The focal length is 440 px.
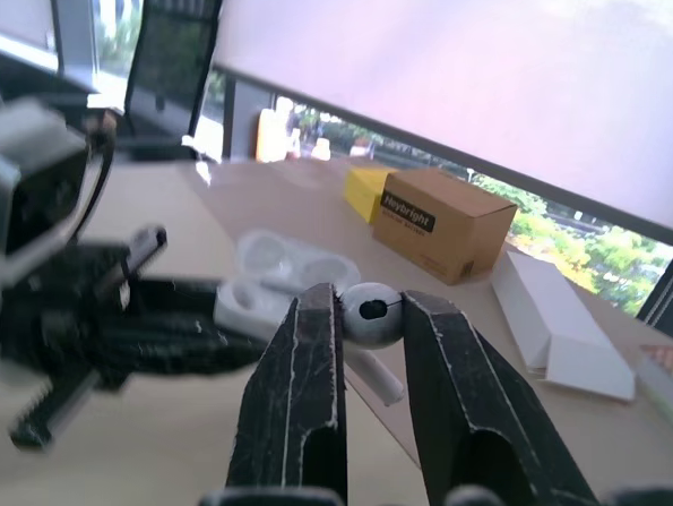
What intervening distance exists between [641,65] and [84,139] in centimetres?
78.3

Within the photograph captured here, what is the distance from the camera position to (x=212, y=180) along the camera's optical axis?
2.140 feet

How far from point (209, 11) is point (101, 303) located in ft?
4.011

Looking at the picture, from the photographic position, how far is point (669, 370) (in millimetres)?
386

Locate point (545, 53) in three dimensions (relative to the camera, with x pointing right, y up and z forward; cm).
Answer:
(35.8, 34.0, 75.0)

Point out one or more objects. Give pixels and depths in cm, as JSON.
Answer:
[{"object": "earbud", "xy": [370, 312], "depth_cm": 9.7}]

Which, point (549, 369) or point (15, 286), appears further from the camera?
point (549, 369)

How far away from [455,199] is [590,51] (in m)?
0.431

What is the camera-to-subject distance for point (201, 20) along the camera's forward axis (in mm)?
1204

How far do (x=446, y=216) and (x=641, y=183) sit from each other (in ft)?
1.343

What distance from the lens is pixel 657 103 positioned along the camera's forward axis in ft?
2.153

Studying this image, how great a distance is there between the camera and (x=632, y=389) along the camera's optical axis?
1.232 ft

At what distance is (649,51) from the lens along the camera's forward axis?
0.654m

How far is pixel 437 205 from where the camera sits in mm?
501

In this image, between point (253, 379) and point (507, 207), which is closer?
point (253, 379)

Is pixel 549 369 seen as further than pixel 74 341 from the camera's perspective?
Yes

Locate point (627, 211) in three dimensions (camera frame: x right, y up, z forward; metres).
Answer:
(0.469, 0.067, 0.705)

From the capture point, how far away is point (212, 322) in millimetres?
178
